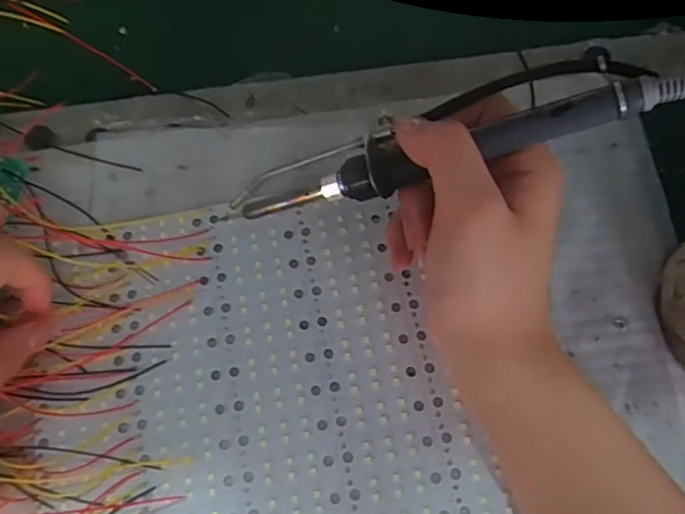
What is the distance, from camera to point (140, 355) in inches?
11.03

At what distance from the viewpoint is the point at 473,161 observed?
0.213 meters

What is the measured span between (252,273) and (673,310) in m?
0.201

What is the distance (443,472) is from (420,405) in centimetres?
3.1

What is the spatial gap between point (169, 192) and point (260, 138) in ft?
0.190

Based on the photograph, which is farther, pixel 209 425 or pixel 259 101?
pixel 259 101

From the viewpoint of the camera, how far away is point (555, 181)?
235mm

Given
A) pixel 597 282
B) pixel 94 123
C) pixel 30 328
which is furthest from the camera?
pixel 94 123

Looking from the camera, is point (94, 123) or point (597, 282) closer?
point (597, 282)

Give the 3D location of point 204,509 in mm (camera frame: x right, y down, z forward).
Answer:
(-62, 114, 258)

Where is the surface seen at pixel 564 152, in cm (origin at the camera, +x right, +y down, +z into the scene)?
(11.9, -5.6, 31.1)

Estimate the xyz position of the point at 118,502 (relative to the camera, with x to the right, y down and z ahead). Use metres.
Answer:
(-0.102, 0.111, 0.259)

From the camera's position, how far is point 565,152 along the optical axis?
31.0 cm

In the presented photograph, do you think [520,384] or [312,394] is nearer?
[520,384]

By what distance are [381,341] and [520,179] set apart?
0.102 meters

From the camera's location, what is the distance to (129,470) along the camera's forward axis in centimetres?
26.3

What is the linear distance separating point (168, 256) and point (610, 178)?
0.768ft

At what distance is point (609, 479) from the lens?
0.207 metres

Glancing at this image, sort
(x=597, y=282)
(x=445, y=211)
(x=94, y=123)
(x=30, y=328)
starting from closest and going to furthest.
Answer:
(x=445, y=211) < (x=30, y=328) < (x=597, y=282) < (x=94, y=123)

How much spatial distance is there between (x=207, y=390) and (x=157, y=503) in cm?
5.3

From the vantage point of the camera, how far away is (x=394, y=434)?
26.6 centimetres

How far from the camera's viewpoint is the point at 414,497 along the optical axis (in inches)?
10.13

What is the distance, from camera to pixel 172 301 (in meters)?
0.287
